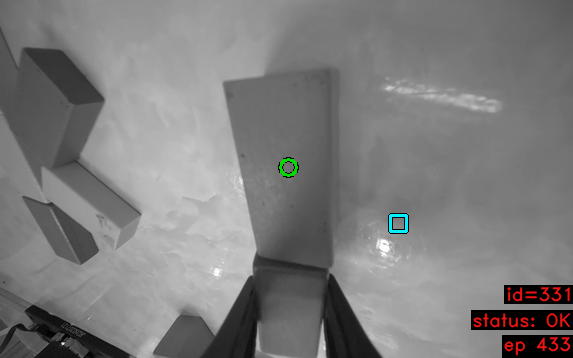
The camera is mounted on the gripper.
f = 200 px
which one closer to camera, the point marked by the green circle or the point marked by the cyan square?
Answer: The point marked by the green circle.
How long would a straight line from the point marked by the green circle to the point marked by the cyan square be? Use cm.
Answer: 6.4 cm.
